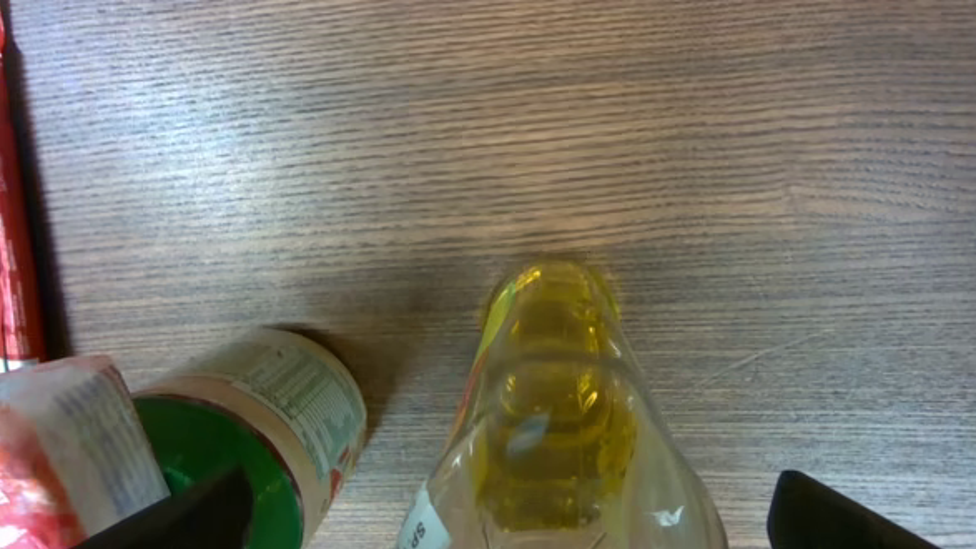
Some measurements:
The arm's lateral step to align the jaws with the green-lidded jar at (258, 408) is 6.8 centimeters left.
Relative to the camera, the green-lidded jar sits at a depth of 14.4 centimeters.
